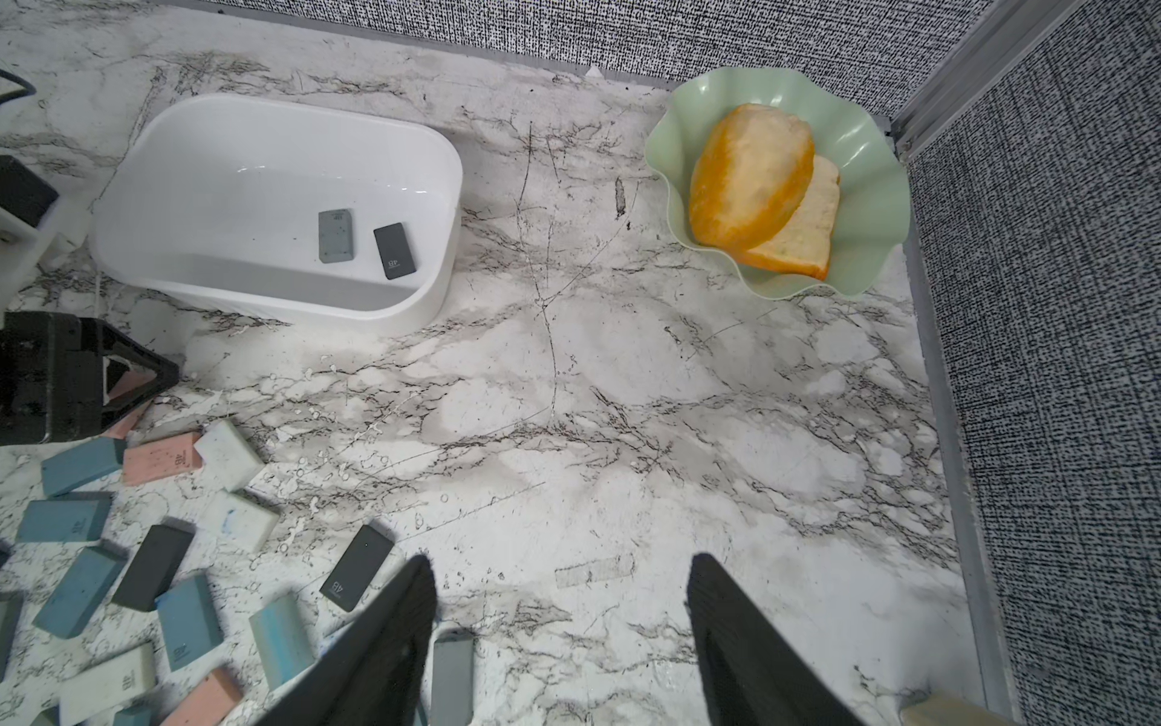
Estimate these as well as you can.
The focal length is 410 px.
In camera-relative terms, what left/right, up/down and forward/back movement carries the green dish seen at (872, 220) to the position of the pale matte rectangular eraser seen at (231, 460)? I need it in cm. 50.9 cm to the left / 18.0 cm down / 6.1 cm back
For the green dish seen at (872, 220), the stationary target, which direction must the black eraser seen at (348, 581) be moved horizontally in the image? Right
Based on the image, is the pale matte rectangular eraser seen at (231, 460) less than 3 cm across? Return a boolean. False
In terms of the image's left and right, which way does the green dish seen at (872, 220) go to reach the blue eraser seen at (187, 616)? Left
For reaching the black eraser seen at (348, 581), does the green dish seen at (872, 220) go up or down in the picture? Down
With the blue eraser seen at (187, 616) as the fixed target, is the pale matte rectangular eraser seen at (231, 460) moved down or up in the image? Down
